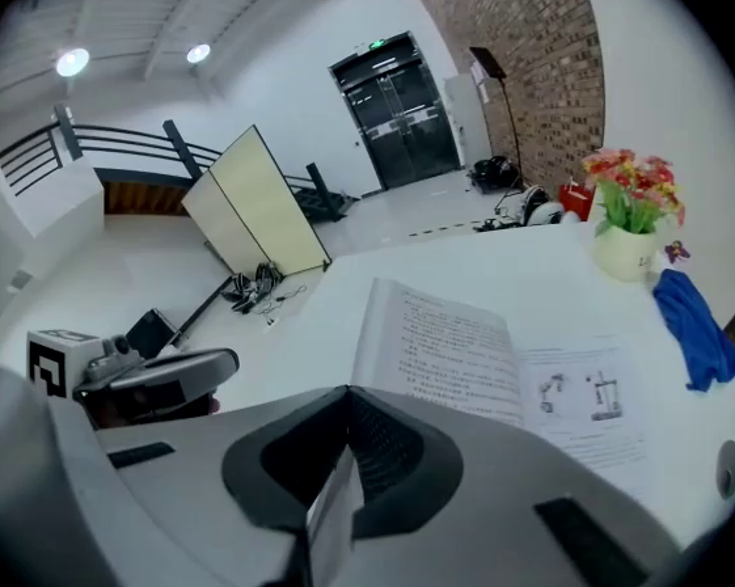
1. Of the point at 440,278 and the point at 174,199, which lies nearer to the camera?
The point at 440,278
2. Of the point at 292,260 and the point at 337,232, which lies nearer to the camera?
The point at 292,260
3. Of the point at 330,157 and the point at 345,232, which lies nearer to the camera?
The point at 345,232
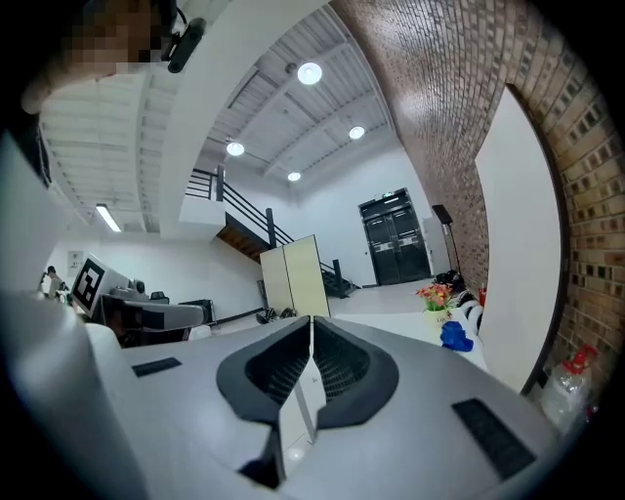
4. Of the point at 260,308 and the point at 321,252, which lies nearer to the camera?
The point at 260,308
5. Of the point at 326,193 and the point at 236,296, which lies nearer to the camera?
The point at 236,296
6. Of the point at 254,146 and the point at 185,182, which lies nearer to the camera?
The point at 185,182
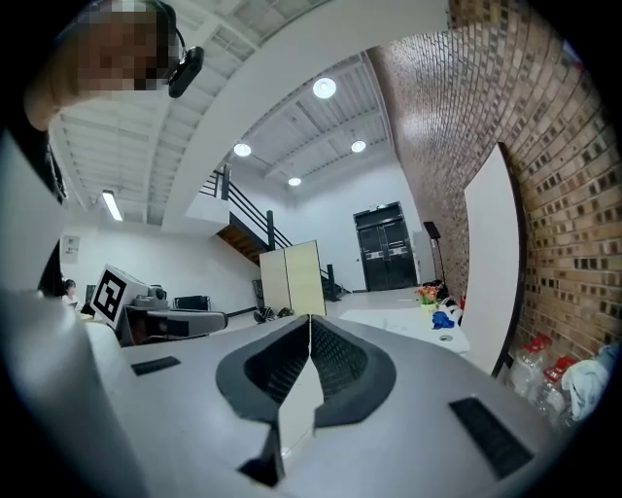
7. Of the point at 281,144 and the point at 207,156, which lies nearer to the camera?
The point at 207,156
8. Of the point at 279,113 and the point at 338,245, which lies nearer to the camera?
The point at 279,113
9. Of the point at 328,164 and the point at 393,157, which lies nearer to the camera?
The point at 393,157
